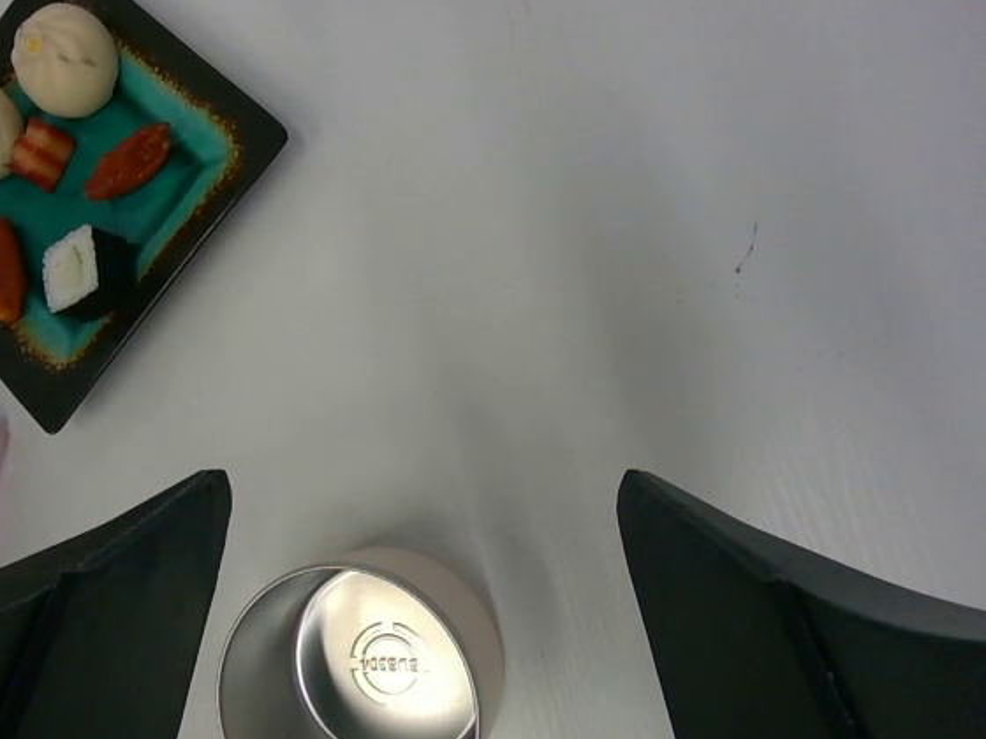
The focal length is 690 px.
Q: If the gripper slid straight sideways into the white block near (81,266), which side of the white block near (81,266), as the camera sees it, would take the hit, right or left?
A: right
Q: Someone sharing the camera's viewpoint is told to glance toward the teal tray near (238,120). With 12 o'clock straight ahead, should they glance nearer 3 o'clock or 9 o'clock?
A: 9 o'clock
